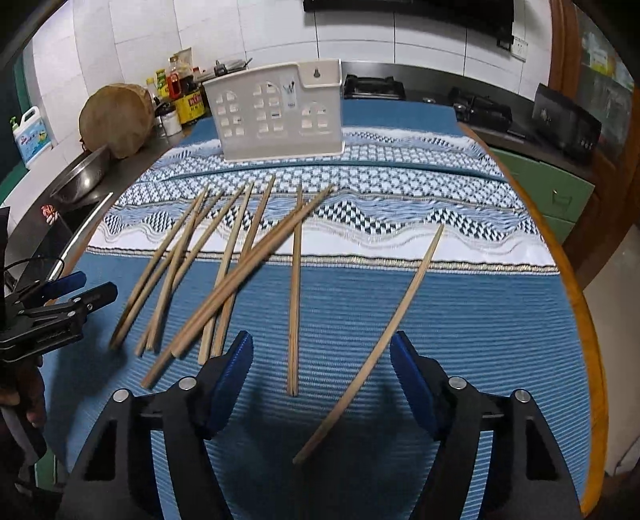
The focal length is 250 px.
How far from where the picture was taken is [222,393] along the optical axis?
0.248ft

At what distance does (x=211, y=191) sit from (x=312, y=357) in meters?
0.27

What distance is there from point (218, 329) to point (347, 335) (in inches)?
3.85

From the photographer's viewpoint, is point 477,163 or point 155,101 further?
point 155,101

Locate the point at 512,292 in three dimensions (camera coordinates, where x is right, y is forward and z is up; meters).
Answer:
(0.178, 0.175, -0.019)

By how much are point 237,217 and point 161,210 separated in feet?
0.50

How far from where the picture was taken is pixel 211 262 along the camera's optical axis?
226 millimetres

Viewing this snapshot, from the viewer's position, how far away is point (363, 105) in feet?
1.52

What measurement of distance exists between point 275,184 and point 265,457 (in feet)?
0.95

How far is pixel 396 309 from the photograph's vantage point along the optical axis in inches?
7.09

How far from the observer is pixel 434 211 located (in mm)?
243

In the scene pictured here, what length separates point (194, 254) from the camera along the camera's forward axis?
0.762 feet

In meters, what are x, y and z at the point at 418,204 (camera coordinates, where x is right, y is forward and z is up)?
(0.111, 0.254, 0.076)

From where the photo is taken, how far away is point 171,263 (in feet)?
0.76

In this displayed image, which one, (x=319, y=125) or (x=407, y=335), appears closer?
(x=407, y=335)

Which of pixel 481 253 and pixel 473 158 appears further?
pixel 473 158

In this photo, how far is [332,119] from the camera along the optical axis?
11.22 inches
